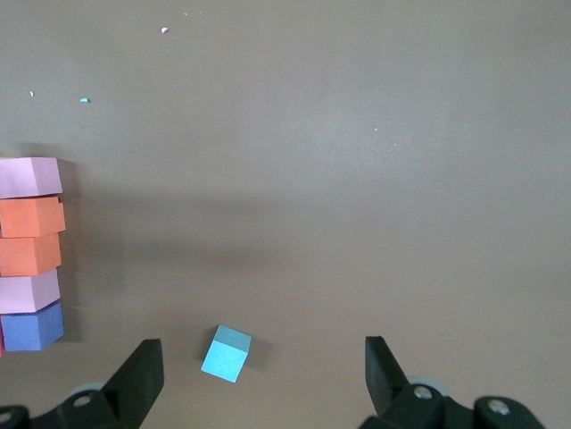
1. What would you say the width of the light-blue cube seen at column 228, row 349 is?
About 6.1 cm across.
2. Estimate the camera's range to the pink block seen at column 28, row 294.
Approximately 54.3 cm.
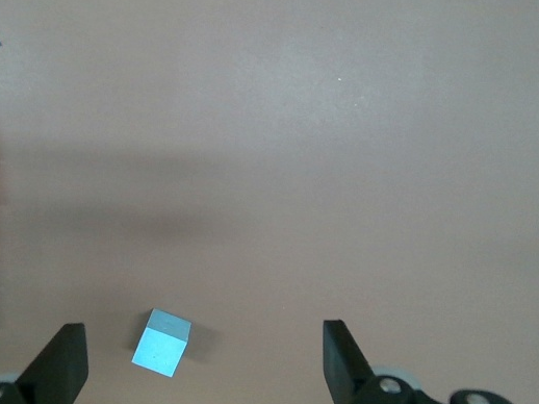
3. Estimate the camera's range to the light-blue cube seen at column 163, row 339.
Approximately 55.7 cm.
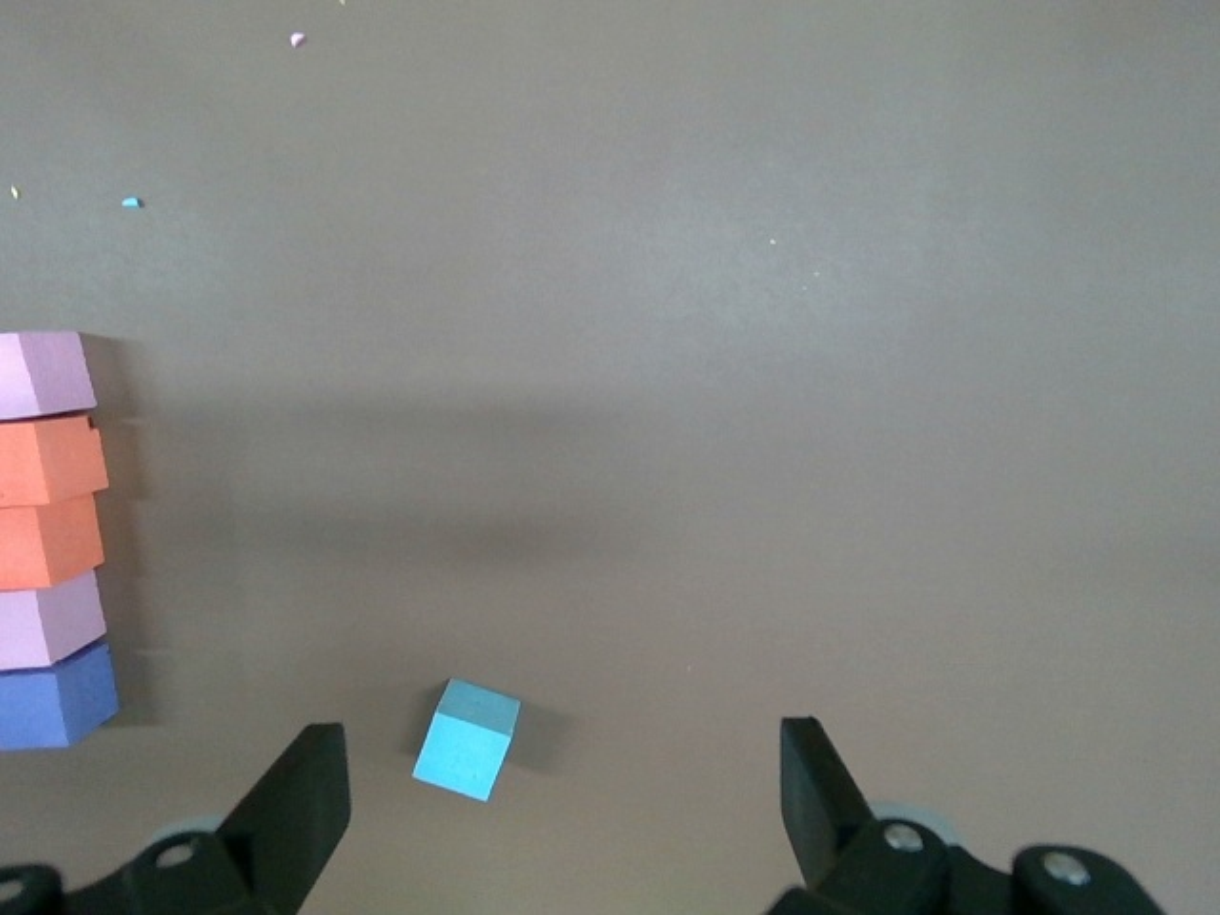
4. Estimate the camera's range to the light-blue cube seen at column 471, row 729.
Approximately 55.8 cm.
